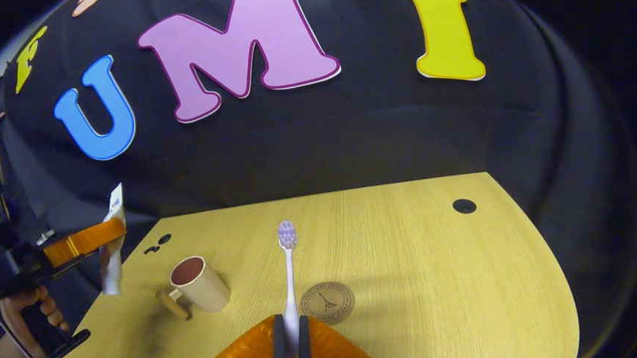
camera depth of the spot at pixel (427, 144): 51.6 cm
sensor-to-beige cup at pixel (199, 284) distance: 31.5 cm
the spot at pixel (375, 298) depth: 31.9 cm
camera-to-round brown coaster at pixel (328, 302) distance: 32.9 cm
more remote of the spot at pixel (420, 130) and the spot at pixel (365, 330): the spot at pixel (420, 130)
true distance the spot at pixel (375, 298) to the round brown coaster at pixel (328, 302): 7.5 cm
